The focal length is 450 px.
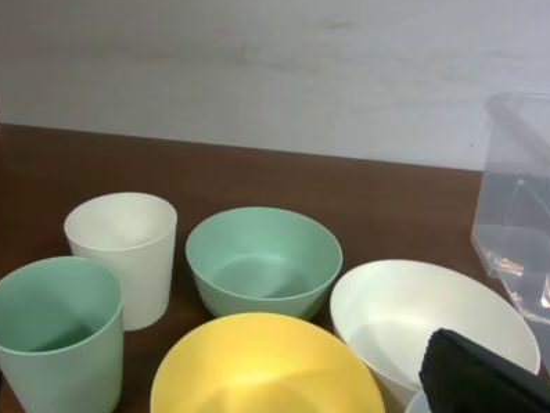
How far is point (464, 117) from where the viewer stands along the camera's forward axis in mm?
584

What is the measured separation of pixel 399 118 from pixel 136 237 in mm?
388

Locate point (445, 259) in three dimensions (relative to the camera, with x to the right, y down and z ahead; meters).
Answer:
(0.154, 0.049, 0.436)

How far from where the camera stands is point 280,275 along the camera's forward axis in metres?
0.396

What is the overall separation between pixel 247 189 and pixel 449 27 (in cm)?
29.7

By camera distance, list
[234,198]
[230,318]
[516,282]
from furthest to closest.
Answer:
[234,198] > [516,282] > [230,318]

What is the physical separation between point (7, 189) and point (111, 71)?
0.225 m

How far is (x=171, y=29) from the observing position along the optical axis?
579 millimetres

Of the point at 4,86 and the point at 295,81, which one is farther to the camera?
the point at 4,86

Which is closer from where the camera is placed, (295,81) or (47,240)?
(47,240)

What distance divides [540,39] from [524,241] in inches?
11.82

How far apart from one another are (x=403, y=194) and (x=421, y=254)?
119 millimetres

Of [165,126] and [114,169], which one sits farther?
[165,126]

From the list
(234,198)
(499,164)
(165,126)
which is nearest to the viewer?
(499,164)

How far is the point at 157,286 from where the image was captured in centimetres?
31.6

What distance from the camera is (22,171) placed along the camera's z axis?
544 millimetres

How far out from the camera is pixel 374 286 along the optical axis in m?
0.351

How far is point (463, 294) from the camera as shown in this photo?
0.341 metres

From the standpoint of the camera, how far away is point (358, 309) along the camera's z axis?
34.8 centimetres

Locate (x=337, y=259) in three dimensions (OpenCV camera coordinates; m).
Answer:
(0.046, 0.040, 0.351)

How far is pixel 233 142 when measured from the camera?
0.640 m

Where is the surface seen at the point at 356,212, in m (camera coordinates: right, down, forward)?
(0.086, 0.006, 0.503)

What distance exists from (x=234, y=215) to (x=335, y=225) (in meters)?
0.125
